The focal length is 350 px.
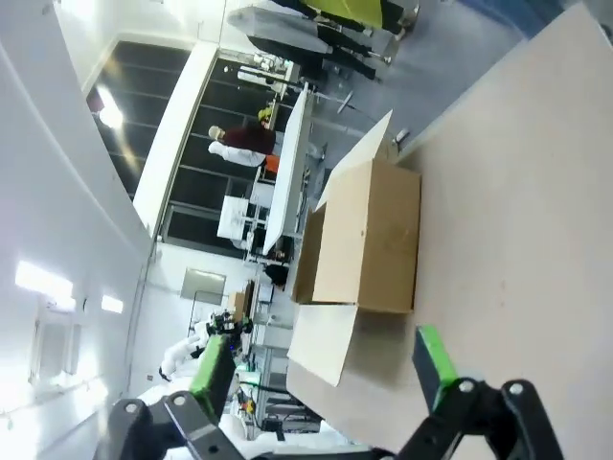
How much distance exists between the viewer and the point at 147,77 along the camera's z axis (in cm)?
506.3

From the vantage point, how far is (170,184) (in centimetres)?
498.1

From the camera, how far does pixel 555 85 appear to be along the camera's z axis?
1.024ft

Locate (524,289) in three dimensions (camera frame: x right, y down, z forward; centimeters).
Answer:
(24.0, 5.8, 32.9)

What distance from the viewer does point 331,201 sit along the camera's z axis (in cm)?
64.4

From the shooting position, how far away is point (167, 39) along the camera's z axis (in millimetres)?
5108

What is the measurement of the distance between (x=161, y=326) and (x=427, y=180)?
482.4 cm

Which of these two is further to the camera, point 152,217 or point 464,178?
point 152,217

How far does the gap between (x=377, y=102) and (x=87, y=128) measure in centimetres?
265.3

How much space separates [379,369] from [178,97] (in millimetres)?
5851

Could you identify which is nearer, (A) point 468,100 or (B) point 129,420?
(B) point 129,420

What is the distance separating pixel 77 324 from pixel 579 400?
137.55 inches

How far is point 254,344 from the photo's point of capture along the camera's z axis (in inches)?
100.43

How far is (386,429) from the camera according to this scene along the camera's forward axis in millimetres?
518

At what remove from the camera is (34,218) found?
73.82 inches

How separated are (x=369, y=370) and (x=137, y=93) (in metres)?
5.875

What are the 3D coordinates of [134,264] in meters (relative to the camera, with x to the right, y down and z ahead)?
(-2.291, 0.359, 4.196)

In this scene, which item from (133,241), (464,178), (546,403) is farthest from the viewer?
(133,241)

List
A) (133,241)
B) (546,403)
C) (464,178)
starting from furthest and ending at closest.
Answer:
(133,241) → (464,178) → (546,403)

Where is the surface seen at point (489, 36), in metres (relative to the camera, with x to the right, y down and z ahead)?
(1.095, -1.206, 1.630)

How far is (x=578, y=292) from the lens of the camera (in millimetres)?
256

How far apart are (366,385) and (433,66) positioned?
2393 mm

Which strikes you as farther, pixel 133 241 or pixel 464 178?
pixel 133 241
